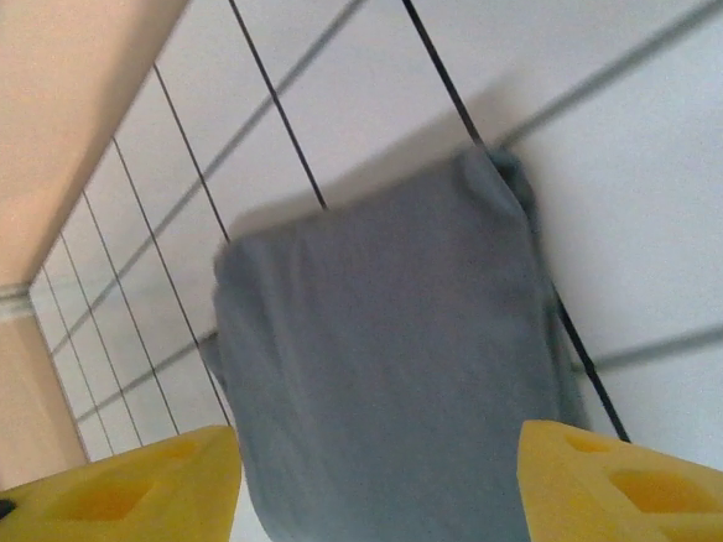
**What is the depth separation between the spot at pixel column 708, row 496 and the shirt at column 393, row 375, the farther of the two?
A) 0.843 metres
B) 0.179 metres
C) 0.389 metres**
B

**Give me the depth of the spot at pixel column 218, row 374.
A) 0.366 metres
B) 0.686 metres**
A

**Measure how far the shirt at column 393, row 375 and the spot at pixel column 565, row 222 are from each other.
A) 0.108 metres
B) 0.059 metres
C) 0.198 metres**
A

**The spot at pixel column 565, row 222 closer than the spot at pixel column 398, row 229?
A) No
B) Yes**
B

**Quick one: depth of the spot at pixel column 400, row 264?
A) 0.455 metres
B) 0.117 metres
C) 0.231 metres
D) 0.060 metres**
C

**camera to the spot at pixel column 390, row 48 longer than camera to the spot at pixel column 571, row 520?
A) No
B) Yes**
B

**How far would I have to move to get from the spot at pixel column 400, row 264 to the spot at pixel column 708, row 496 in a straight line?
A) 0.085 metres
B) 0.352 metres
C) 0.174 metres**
C

